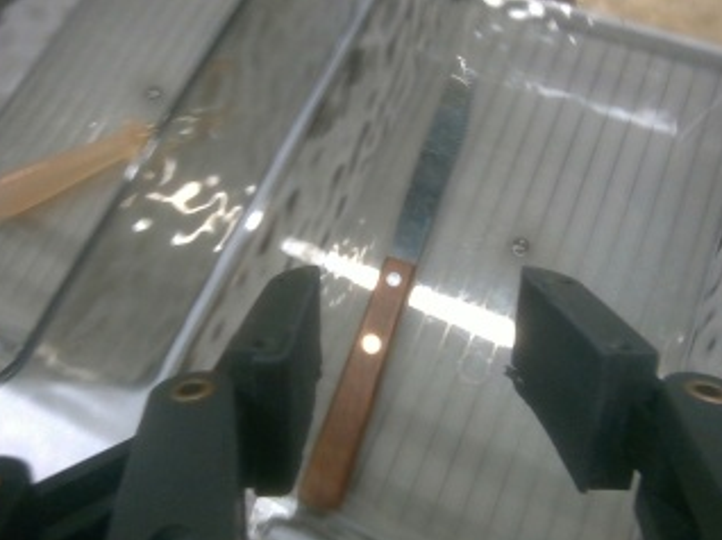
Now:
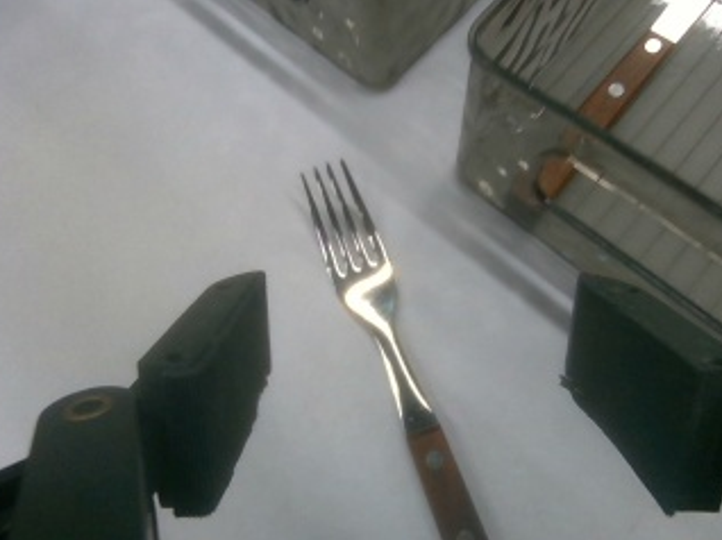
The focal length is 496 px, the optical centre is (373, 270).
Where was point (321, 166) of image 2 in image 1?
hidden
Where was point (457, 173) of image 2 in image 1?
hidden
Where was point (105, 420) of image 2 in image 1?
on the gripper
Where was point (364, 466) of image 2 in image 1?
out of view
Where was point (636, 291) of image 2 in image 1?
on the gripper
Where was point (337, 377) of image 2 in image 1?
out of view
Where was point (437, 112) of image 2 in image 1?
hidden
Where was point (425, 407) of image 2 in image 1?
out of view
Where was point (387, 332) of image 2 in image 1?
out of view
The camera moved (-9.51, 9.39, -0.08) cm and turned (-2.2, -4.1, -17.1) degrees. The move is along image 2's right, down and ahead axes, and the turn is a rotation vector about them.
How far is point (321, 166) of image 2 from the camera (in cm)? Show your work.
In image 1: hidden, so can't triangulate
Depth: about 21.2 cm
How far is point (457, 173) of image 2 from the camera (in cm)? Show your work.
In image 1: hidden, so can't triangulate
Depth: about 20.5 cm
